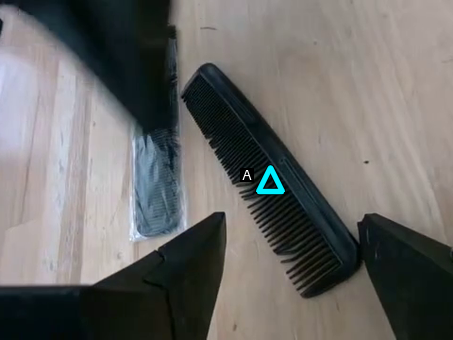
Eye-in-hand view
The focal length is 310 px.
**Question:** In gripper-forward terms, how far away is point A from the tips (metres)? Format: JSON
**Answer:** {"estimate_m": 0.022}

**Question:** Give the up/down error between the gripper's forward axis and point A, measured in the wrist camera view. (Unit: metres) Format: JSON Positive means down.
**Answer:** {"down_m": -0.008}

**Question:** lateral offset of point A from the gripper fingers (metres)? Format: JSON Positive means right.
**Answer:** {"right_m": -0.008}

